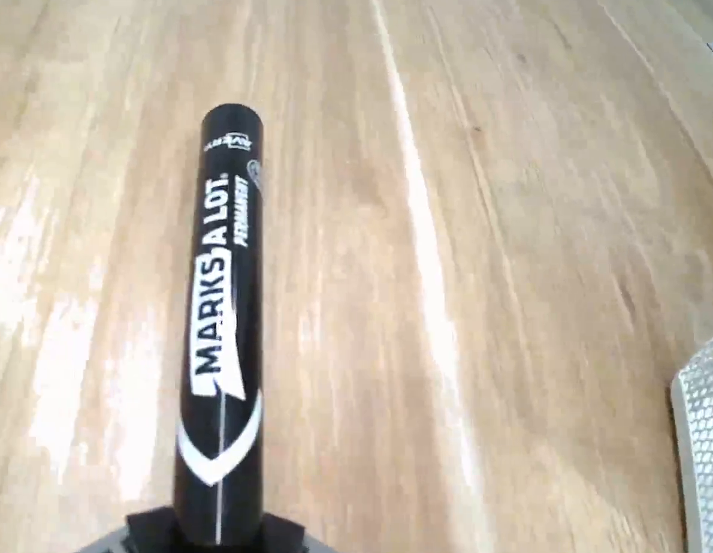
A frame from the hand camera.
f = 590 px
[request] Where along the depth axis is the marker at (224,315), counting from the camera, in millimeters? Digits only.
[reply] 129
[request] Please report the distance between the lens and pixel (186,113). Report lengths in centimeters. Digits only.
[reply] 19.6
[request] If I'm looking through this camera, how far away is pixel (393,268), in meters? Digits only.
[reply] 0.178
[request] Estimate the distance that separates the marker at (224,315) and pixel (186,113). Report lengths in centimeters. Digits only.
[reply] 9.6
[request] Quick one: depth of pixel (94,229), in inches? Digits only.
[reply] 6.0
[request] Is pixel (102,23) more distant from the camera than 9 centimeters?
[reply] yes
